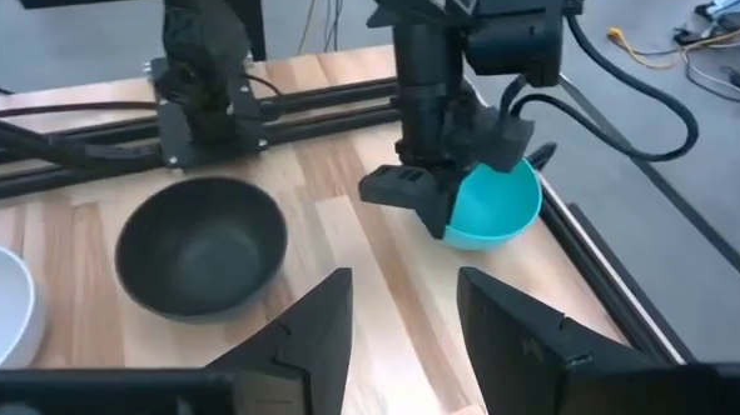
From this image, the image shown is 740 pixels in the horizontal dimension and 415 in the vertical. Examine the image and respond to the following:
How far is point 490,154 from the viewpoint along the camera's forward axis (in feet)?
1.12

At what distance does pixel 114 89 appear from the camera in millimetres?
565

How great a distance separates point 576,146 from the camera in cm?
195.8

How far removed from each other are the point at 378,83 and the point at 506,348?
58.3 centimetres

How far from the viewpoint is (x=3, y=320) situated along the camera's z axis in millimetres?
378

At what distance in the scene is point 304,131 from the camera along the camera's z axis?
55.4 cm

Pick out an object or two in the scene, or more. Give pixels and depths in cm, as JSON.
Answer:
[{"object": "cyan bowl", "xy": [498, 204], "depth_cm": 50.2}]

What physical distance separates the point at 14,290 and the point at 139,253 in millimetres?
124

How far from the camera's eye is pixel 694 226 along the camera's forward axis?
5.730ft

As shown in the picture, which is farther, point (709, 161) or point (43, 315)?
point (709, 161)

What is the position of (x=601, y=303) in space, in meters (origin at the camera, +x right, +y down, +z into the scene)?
(0.266, 0.110, 0.465)

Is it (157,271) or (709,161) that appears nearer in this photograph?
(157,271)

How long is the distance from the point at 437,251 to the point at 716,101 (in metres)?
2.71

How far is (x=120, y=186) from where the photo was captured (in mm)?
480

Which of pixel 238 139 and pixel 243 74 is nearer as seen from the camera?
pixel 238 139

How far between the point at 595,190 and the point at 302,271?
5.708 ft

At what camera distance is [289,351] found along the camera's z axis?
6.2 cm

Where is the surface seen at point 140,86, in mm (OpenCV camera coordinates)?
(-324, -171, 572)
